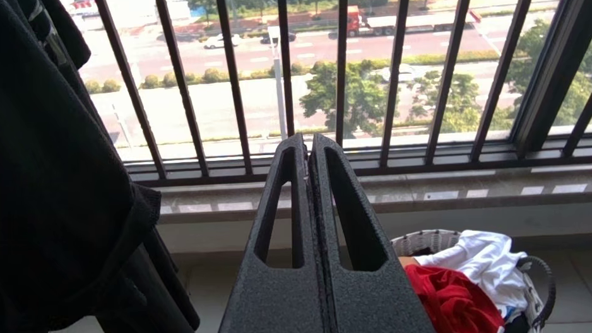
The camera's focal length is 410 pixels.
pixel [91, 327] range from camera = 126 cm
pixel [178, 94] distance from viewpoint = 109 cm
depth at pixel [579, 175] = 123 cm
depth at pixel [110, 36] = 96 cm
estimated depth of pixel [525, 142] = 122 cm
pixel [253, 94] z-depth = 110 cm
d(pixel [525, 142], pixel [207, 216]) = 94 cm
distance between pixel [178, 94] and pixel [110, 36] = 22 cm
